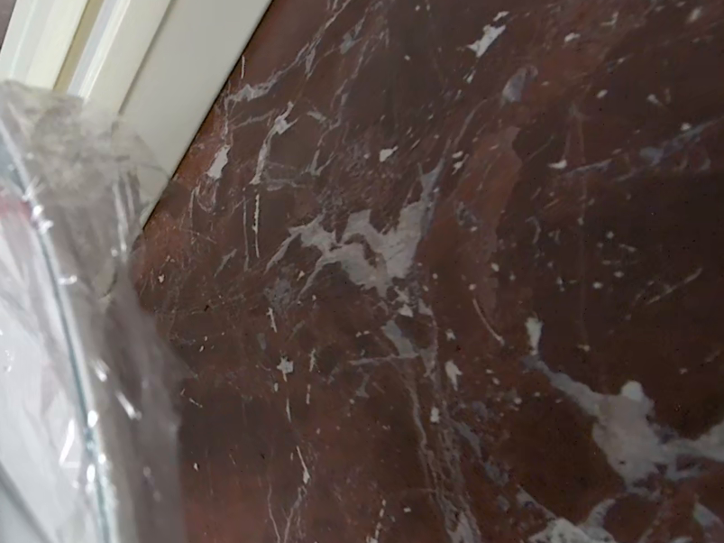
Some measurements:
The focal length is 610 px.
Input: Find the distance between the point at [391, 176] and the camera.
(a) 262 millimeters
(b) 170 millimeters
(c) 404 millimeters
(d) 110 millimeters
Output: a
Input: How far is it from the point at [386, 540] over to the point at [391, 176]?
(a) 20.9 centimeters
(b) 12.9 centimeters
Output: b
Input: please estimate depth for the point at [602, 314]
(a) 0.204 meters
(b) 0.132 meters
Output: a
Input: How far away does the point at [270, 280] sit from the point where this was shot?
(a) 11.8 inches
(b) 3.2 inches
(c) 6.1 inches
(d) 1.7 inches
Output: a
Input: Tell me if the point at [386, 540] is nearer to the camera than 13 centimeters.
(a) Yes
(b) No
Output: b
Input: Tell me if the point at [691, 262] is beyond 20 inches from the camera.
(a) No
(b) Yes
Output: a
